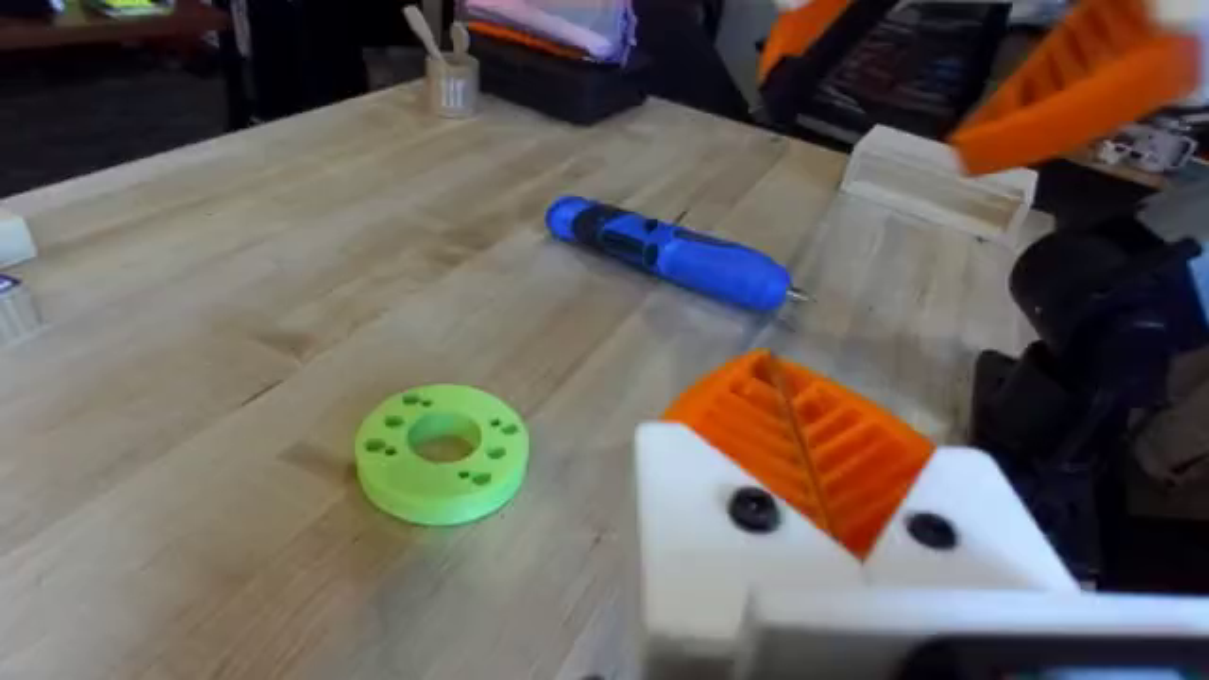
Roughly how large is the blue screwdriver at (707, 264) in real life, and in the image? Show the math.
Actual size ≈ 22.9 cm
Opposite edges: (549, 212), (807, 298)
Size in pixels = √((807 - 549)² + (298 - 212)²) = 272 px
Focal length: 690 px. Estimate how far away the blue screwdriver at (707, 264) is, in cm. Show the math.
Distance from the camera = focal length · actual size / size in pixels = 690 · 22.9 / 272 = 58.1 cm
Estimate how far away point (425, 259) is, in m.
0.540
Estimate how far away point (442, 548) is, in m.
0.331
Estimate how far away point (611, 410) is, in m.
0.429
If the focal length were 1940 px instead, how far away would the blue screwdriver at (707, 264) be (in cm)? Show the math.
Distance from the camera = focal length · actual size / size in pixels = 1940 · 22.9 / 272 = 163.3 cm
